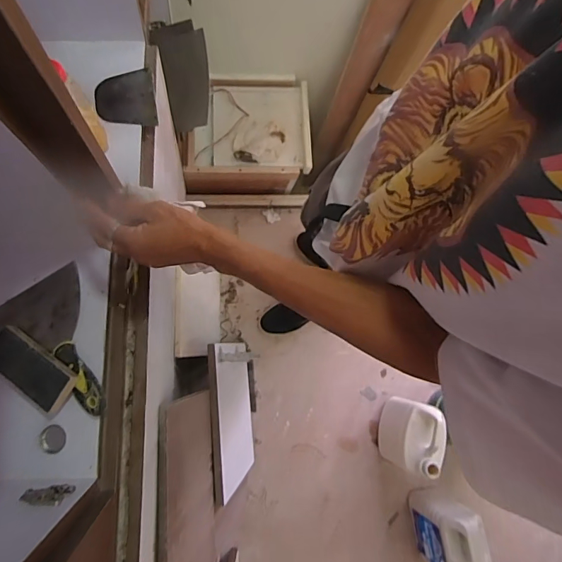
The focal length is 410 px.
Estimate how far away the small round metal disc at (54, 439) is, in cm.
54.4
